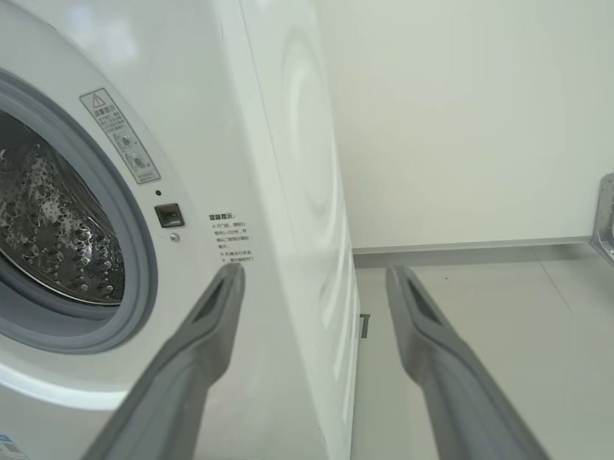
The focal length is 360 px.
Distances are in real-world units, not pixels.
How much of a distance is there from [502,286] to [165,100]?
833 millimetres

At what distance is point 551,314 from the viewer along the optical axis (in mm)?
727

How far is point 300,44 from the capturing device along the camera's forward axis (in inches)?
16.88

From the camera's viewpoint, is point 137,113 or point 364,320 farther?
point 364,320

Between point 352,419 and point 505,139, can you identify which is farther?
point 505,139

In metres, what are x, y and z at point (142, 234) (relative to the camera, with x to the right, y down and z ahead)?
(-0.147, 0.003, 0.317)

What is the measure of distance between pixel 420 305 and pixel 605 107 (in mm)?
874

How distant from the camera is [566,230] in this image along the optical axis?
2.740 feet

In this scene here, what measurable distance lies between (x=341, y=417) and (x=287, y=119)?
38.3 cm

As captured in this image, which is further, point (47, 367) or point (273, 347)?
point (47, 367)

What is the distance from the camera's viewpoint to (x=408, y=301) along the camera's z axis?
9.4cm

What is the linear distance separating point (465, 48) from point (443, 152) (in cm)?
19.5

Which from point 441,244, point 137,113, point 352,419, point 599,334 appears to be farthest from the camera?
point 441,244

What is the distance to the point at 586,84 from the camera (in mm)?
713

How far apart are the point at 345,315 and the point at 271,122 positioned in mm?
379

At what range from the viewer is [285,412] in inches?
14.38

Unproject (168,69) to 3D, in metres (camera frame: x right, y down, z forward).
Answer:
(-0.090, -0.103, 0.241)

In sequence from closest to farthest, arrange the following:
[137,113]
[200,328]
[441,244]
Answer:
[200,328] < [137,113] < [441,244]

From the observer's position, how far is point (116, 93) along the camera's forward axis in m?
0.266

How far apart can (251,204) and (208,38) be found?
0.107 meters

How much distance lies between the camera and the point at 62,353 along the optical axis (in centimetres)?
40.6

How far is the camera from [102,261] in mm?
454

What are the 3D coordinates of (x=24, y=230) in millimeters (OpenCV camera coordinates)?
(-363, -1, 449)
